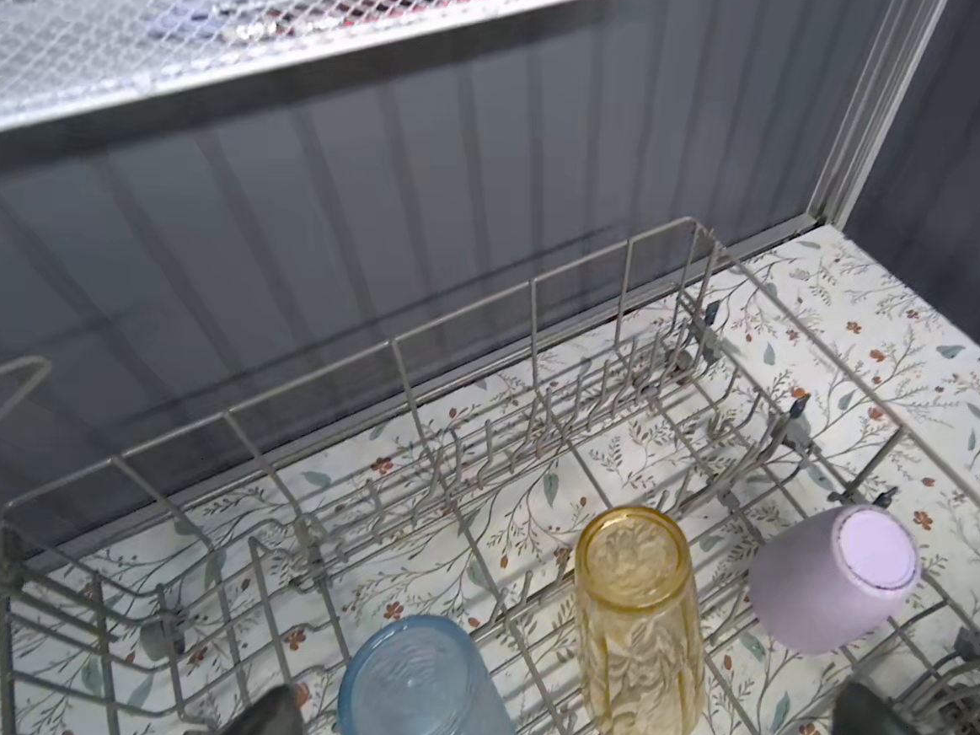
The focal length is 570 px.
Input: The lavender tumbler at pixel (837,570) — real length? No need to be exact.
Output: 115 mm.
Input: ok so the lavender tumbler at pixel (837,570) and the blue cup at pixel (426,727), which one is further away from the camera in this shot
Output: The lavender tumbler.
